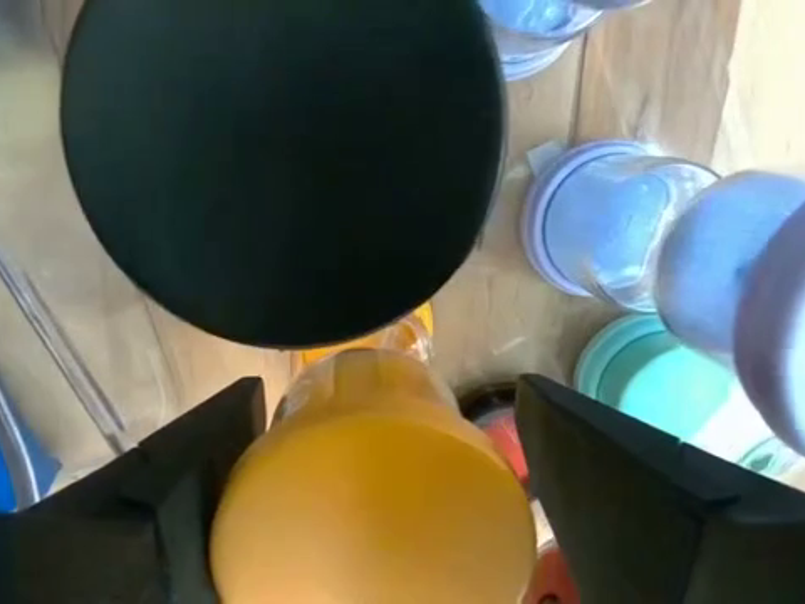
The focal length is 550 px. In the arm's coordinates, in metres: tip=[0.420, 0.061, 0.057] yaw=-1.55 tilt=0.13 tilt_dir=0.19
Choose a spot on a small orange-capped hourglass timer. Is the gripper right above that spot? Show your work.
Small orange-capped hourglass timer: pixel (373, 504)
Where the gripper would land: (401, 395)
Gap right in the image ≈ -0.006 m
Gap up in the image ≈ 0.004 m
Image right, in the arm's axes = (cos(yaw), sin(yaw)) = (cos(-1.55), sin(-1.55)) = (0.021, -1.000)
Image up, in the arm's axes = (-sin(yaw), cos(yaw)) = (1.000, 0.021)
Move = gap right × image right + gap up × image up = -0.006 × (0.021, -1.000) + 0.004 × (1.000, 0.021) = (0.004, 0.006) m
New position = tip + move = (0.420, 0.061) + (0.004, 0.006) = (0.424, 0.067) m
Length of the move = √(0.004² + 0.006²) = 0.007 m
Lined up (within 0.02 m)? 0.007 < 0.02, so yes
